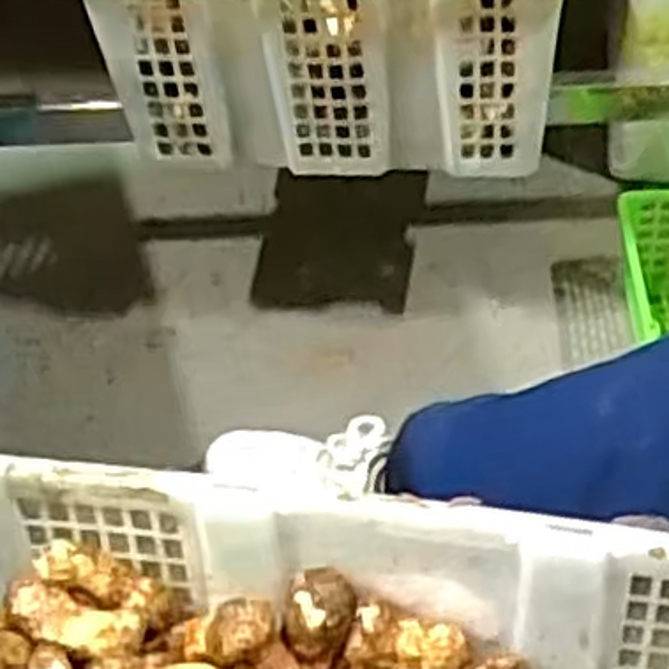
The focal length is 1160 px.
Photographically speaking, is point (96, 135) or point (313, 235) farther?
point (313, 235)

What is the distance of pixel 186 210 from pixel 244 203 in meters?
0.06

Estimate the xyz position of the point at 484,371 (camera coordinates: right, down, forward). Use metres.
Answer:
(0.133, 0.033, 1.015)

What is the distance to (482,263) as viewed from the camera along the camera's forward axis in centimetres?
109.7

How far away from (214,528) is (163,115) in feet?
1.14

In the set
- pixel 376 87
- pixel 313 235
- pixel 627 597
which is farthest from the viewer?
pixel 313 235

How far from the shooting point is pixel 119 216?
1084 mm

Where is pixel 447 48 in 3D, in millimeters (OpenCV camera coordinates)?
(76, -192, 774)

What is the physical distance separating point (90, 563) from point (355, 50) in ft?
1.25

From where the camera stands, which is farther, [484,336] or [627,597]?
[484,336]

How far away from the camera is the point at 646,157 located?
1.15 m

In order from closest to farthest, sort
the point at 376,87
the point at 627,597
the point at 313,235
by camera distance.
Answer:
the point at 627,597 → the point at 376,87 → the point at 313,235

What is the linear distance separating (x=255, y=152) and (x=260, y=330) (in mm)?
206

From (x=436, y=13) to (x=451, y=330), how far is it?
0.34m

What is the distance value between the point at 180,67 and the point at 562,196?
47.7 centimetres

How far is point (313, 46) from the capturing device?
2.547ft

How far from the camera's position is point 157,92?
31.75 inches

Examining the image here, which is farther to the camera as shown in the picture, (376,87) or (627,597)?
(376,87)

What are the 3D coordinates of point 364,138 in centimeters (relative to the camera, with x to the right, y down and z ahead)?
(2.2, -14.1, 83.2)

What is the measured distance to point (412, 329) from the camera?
3.356 ft

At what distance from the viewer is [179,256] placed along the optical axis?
1094 mm

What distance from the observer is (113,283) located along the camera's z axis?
3.601ft

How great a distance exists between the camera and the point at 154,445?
3.167 ft
